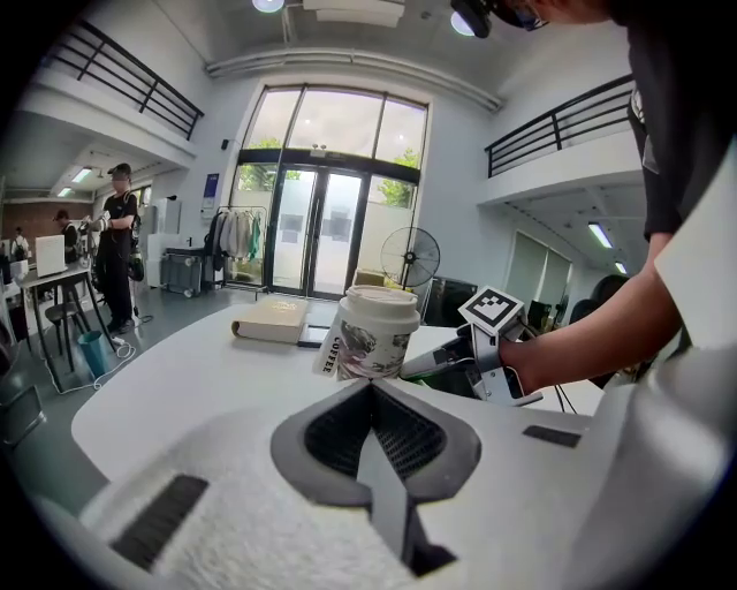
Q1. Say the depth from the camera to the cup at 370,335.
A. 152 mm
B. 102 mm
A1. A

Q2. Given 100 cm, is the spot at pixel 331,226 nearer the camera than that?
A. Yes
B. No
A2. B

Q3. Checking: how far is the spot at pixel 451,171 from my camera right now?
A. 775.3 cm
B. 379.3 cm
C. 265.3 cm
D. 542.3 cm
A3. C

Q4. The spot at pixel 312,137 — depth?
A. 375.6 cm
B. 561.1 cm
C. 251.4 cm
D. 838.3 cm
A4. C

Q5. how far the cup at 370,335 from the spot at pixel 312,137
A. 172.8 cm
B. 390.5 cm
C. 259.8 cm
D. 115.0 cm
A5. B

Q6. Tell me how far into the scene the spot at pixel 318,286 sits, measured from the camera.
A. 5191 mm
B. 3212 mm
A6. B

